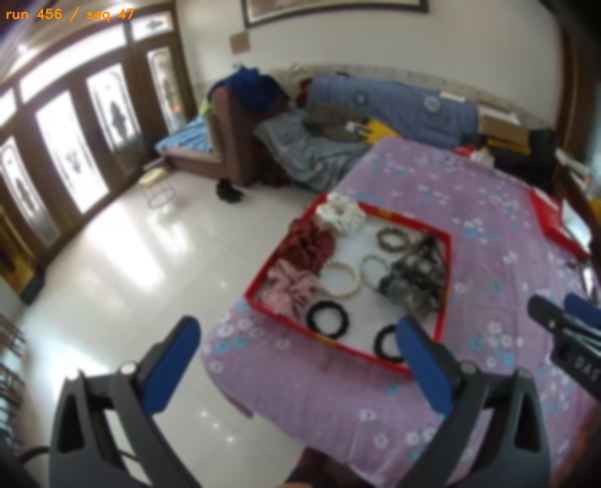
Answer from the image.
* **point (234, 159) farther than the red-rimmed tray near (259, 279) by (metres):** 1.45
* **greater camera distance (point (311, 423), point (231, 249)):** point (231, 249)
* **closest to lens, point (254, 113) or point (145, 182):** point (254, 113)
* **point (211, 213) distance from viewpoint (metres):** 1.83
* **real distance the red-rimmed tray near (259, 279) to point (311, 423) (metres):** 0.21
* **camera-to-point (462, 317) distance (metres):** 0.28
